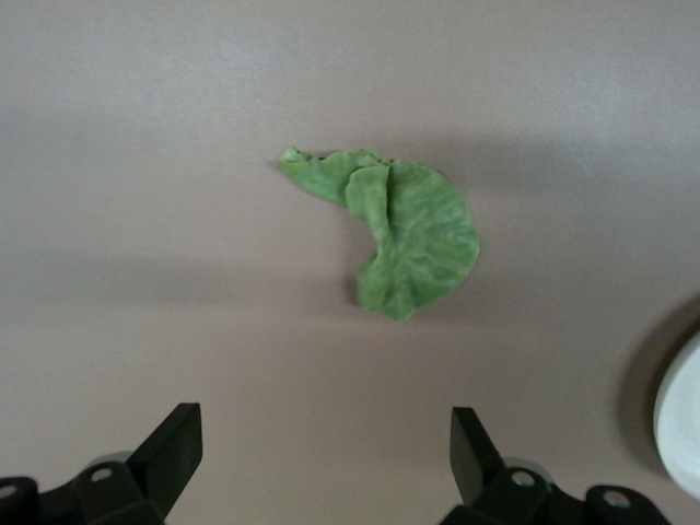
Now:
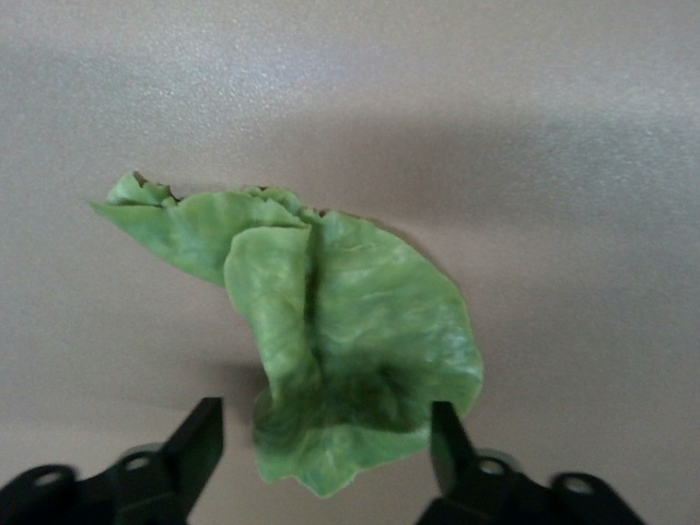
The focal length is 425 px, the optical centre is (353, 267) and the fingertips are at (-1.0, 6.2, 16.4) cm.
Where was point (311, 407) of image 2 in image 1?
[390, 266]
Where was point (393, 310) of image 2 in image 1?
[430, 210]
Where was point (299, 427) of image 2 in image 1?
[385, 278]
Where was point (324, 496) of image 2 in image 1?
[396, 322]
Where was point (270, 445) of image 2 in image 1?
[370, 290]
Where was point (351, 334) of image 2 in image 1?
[410, 223]
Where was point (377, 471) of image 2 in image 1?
[424, 313]
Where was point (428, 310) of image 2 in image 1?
[448, 209]
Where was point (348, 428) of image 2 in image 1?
[409, 281]
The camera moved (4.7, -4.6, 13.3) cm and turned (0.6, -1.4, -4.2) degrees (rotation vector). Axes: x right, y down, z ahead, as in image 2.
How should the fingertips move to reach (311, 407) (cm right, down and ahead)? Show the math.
Same point in image 1: (390, 266)
Lens distortion: small
With the camera's turn undone = (390, 266) rotated by (-0.6, 1.4, 4.2) degrees = (400, 274)
Shift in y = 274 - 407 = -133 px
Pixels from centre = 274 - 267 = 7 px
Depth = (focal length * move down - pixels from centre * move ahead) / shift = (425 * (-4.6) - 7 * 13.3) / (-133) = (-1955 - 93.1) / (-133) = -2048.1 / (-133) = 15.4 cm
Right of the camera = (x - centre x) * depth / focal length = (311 - 353) * 15.4 / 425 = -1.5 cm
Down from the camera = (y - centre y) * depth / focal length = (407 - 267) * 15.4 / 425 = 5.1 cm
Offset = (right, down, depth) - fingertips = (-1.5, 5.1, 15.4) - (-1.0, 6.2, 16.4) = (-0.5, -1.1, -1.0) cm
If I closed now, would that point be between the fingertips? maybe
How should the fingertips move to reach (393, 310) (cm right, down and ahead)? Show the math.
Same point in image 1: (430, 210)
Lens distortion: small
With the camera's turn undone = (430, 210) rotated by (-0.6, 1.4, 4.2) degrees = (444, 220)
Shift in y = 220 - 310 = -90 px
Pixels from centre = 220 - 267 = -47 px
Depth = (focal length * move down - pixels from centre * move ahead) / shift = (425 * (-4.6) - (-47) * 13.3) / (-90) = (-1955 - (-625.1)) / (-90) = -1329.9 / (-90) = 14.8 cm
Right of the camera = (x - centre x) * depth / focal length = (393 - 353) * 14.8 / 425 = 1.4 cm
Down from the camera = (y - centre y) * depth / focal length = (310 - 267) * 14.8 / 425 = 1.5 cm
Offset = (right, down, depth) - fingertips = (1.4, 1.5, 14.8) - (-1.0, 6.2, 16.4) = (2.4, -4.7, -1.6) cm
If I closed now, would that point be between the fingertips? no
